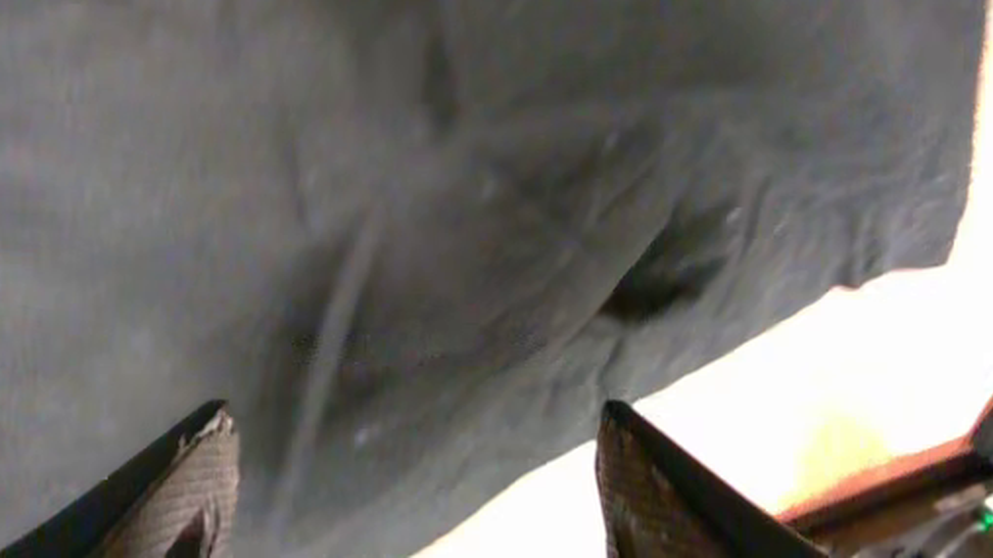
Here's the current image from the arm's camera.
Query: how far to strafe and how far to raise or lower to aim at the black cloth located at (606, 59)
Result: Right 1.9 inches, then up 1.3 inches
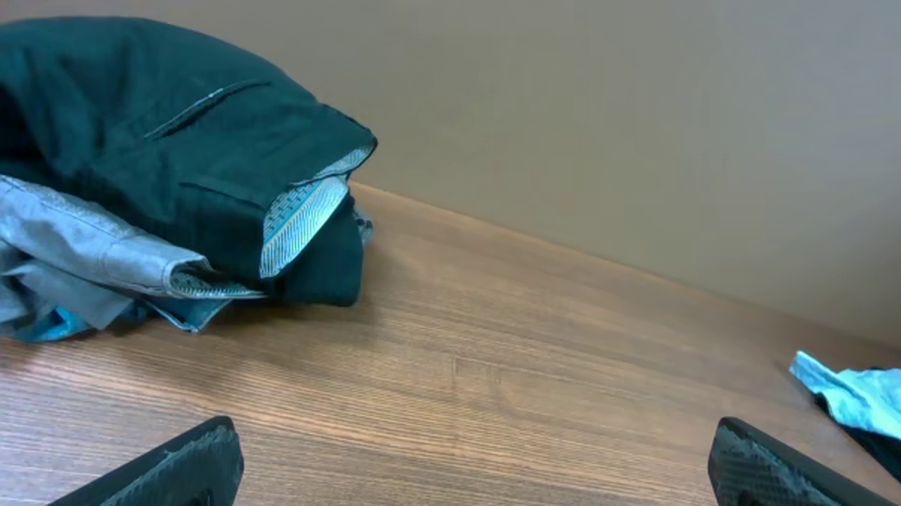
Query: how far to strafe and how far to raise or lower to aim at the cloth located at (157, 125)
Result: Left 7.9 inches, then up 0.9 inches
